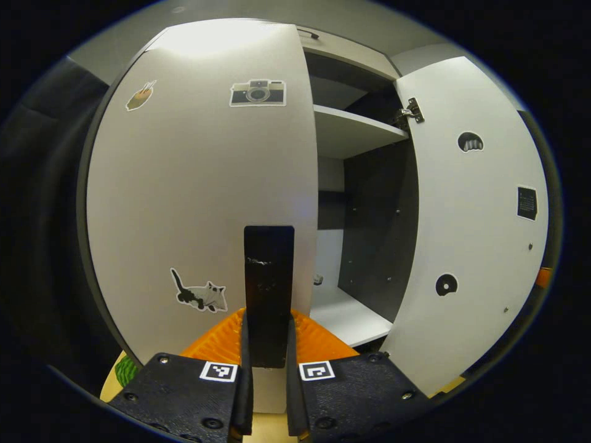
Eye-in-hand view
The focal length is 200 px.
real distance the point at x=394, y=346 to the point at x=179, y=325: 0.405 m
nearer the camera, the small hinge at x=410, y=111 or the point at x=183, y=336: The point at x=183, y=336
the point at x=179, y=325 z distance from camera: 0.173 m
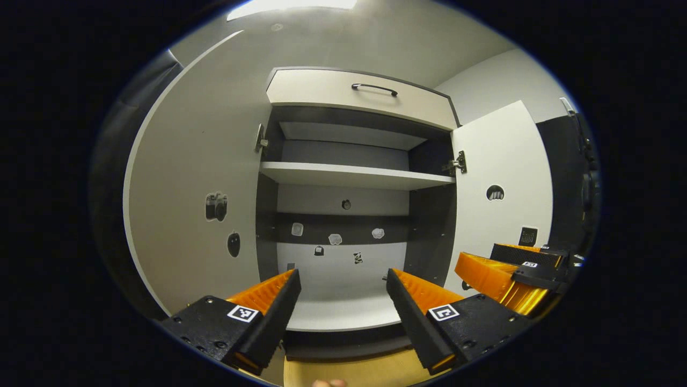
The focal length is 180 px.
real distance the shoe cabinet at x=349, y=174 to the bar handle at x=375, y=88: 0.270 m
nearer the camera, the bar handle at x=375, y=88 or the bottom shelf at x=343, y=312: The bar handle
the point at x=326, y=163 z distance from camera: 0.595 m
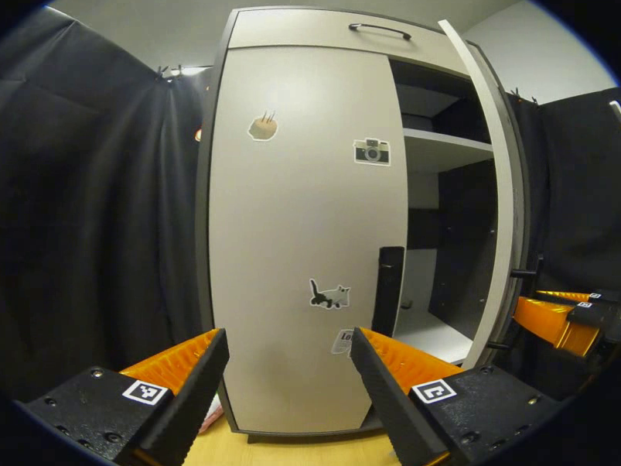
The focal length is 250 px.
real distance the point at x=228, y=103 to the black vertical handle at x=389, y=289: 0.321 m
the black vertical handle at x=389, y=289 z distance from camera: 0.261 m
